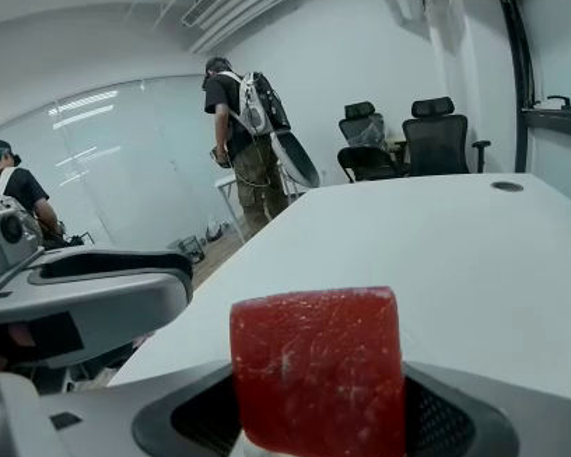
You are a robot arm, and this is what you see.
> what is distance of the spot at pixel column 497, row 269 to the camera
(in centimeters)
approx. 14.9cm
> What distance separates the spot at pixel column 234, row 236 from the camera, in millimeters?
approx. 2957mm
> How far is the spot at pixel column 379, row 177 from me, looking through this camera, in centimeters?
approx. 183.5cm
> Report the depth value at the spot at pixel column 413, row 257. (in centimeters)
approx. 21.7cm
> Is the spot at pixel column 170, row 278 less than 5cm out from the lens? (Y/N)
N
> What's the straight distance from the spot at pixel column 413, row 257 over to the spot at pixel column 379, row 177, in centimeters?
approx. 184.1cm
